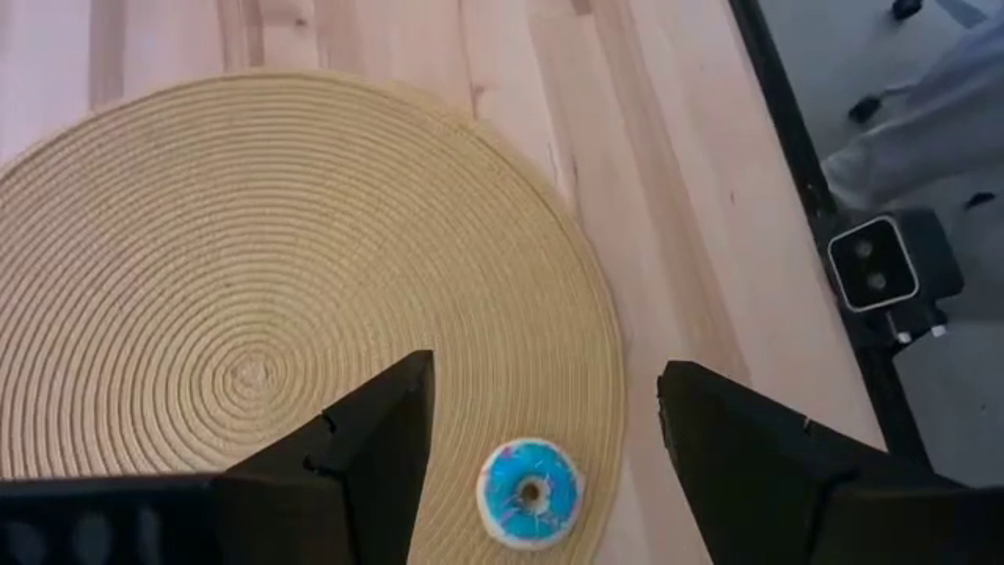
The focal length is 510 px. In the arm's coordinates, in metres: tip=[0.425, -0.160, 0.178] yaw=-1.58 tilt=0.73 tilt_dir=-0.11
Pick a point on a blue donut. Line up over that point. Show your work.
Blue donut: at (527, 490)
Where the gripper would land: (500, 438)
Error right in the image ≈ 0.012 m
Error up in the image ≈ -0.024 m
Image right, in the arm's axes = (cos(yaw), sin(yaw)) = (cos(-1.58), sin(-1.58)) = (-0.009, -1.000)
Image up, in the arm's axes = (-sin(yaw), cos(yaw)) = (1.000, -0.009)
Move = error right × image right + error up × image up = 0.012 × (-0.009, -1.000) + (-0.024) × (1.000, -0.009) = (-0.024, -0.012) m
New position = tip + move = (0.425, -0.160) + (-0.024, -0.012) = (0.401, -0.172) m
Length of the move = √((-0.024)² + (-0.012)²) = 0.027 m
Lined up before moving (within 0.02 m)? 0.027 ≥ 0.02, so no
